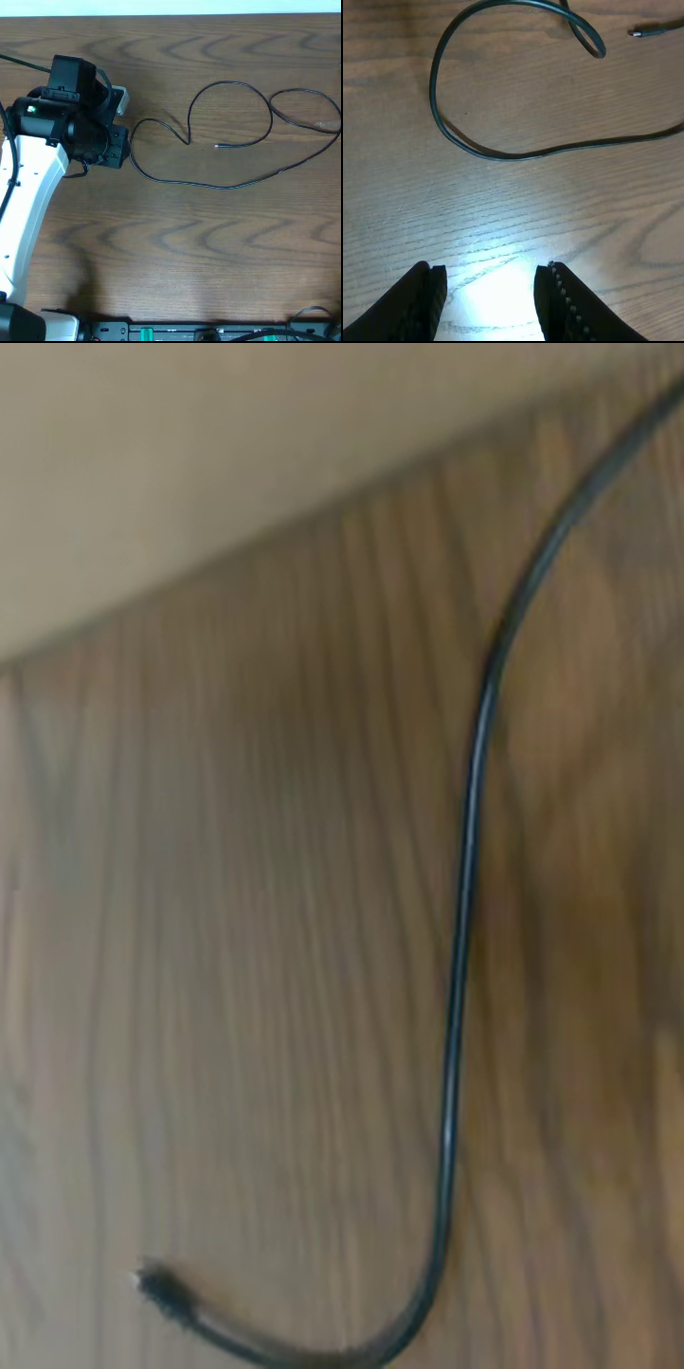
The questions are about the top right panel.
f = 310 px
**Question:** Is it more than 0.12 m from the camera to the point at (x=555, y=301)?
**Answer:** No.

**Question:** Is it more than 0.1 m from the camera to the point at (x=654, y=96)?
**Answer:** Yes.

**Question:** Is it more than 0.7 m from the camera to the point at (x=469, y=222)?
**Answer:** No.

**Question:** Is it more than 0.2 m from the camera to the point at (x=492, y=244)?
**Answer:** Yes.

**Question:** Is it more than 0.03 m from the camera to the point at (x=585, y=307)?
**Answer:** Yes.

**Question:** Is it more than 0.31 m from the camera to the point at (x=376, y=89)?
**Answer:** No.

